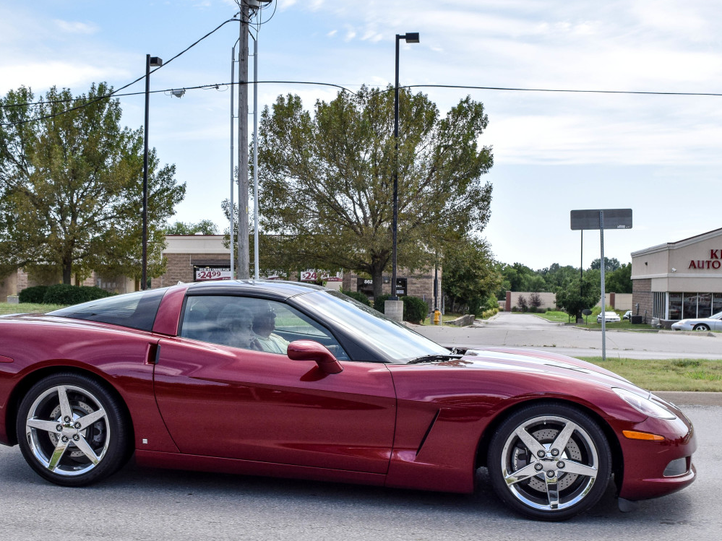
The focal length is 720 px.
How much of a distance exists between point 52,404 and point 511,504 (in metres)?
2.74

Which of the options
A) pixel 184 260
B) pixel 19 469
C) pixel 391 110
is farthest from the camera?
pixel 184 260

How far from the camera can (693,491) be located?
4539mm

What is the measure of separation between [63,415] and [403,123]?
2778 cm

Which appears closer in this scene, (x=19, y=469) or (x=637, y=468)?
(x=637, y=468)

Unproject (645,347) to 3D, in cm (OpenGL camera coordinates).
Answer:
(686, -187, -1780)

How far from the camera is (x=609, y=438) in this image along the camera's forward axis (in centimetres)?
385

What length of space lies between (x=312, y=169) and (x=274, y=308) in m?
26.5

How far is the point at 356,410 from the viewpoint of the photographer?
388 cm

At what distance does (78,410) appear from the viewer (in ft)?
14.0

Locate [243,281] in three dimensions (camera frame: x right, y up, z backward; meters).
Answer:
(-0.77, -0.07, -4.71)

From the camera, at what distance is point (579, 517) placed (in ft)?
12.9

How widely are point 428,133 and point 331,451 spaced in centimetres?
2849

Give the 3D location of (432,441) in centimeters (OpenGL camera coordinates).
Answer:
(38, -91, -386)

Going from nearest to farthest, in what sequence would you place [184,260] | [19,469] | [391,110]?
[19,469] < [391,110] < [184,260]

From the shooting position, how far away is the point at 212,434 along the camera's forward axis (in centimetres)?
406

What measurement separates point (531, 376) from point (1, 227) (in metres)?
35.0

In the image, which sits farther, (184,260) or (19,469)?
(184,260)

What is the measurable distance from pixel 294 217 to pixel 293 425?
89.4 feet

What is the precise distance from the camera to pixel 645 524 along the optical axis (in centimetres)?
388

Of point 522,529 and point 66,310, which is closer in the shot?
point 522,529

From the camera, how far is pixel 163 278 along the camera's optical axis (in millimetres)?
47304

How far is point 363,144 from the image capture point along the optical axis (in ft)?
97.4
